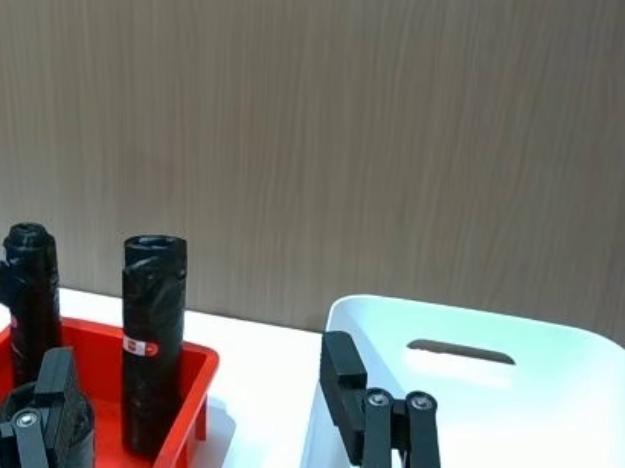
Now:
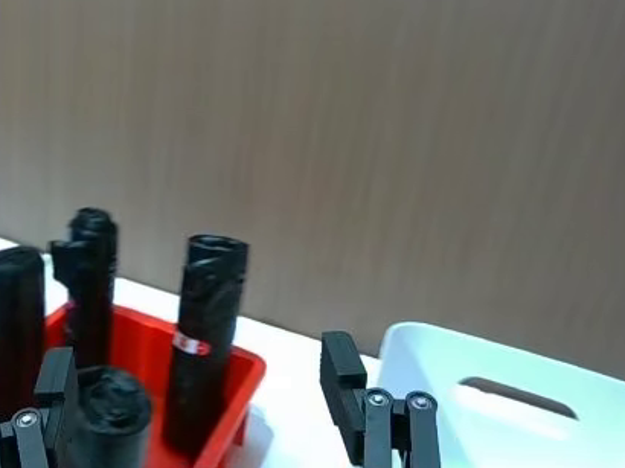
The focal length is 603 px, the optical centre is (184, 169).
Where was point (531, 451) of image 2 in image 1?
[478, 403]
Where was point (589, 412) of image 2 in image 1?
[527, 357]
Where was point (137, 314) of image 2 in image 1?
[85, 323]
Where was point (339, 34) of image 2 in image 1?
[253, 24]
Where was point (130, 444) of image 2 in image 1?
[73, 456]
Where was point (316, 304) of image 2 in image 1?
[265, 291]
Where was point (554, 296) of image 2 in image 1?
[485, 253]
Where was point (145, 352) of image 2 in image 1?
[95, 360]
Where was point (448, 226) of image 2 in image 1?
[380, 198]
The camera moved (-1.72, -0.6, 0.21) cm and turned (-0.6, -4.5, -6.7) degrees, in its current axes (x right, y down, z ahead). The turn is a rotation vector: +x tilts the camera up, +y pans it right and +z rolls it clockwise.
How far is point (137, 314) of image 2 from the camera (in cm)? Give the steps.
Same point in image 1: (85, 323)
Lens distortion: small
Corrected for the turn = (85, 323) rotated by (0.6, 4.5, 6.7) degrees = (117, 305)
Disparity in x = 117 − 137 = -20 px
Pixels from centre = 117 − 184 = -67 px
Depth = (focal length × move right − pixels from centre × move ahead) ÷ disparity = (603 × (-1.72) − (-67) × 0.21) ÷ (-20) = (-1037.16 − (-14.07)) ÷ (-20) = -1023.09 ÷ (-20) = 51.2 cm
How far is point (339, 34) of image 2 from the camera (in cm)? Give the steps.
Same point in image 1: (253, 24)
Lens distortion: small
Corrected for the turn = (253, 24) rotated by (0.6, 4.5, 6.7) degrees = (319, 27)
Disparity in x = 319 − 339 = -20 px
Pixels from centre = 319 − 184 = 135 px
Depth = (focal length × move right − pixels from centre × move ahead) ÷ disparity = (603 × (-1.72) − 135 × 0.21) ÷ (-20) = (-1037.16 − 28.35) ÷ (-20) = -1065.51 ÷ (-20) = 53.3 cm
